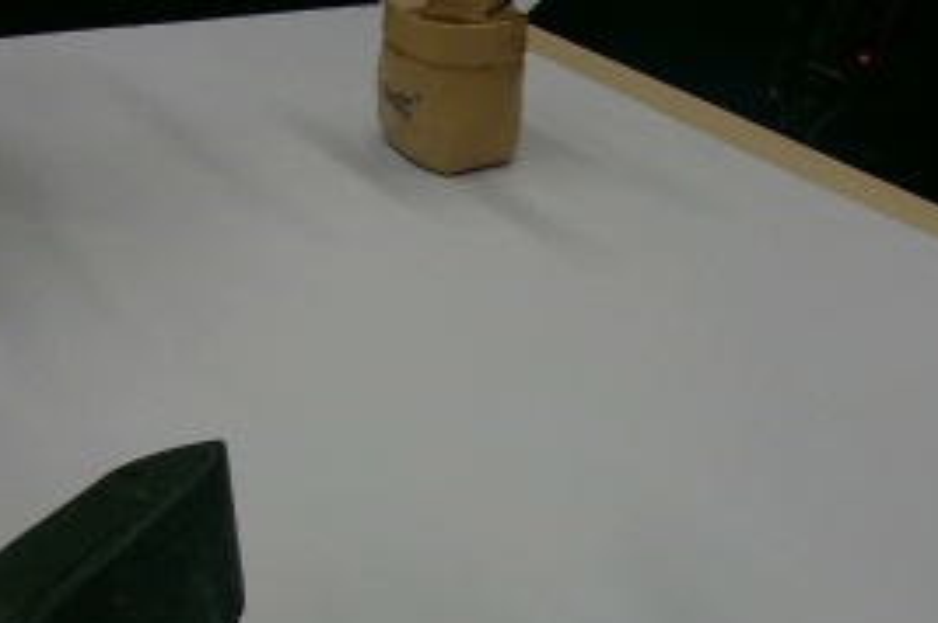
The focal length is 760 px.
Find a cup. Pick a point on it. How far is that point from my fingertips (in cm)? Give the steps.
Where the fingertips would meet: at (600, 477), depth ≈ 11.2 cm
Cup: at (449, 89), depth ≈ 37.6 cm
Forward = object depth − fingertip depth = 37.6 − 11.2 = 26.4 cm
Right of the fingertips ≈ -5.3 cm
Down from the fingertips ≈ -17.3 cm
Distance = √(forward² + right² + down²) = √(26.4² + (-5.3)² + (-17.3)²) = 32.0 cm
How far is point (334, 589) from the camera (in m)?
0.209
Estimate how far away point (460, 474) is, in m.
0.246
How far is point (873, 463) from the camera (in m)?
0.268
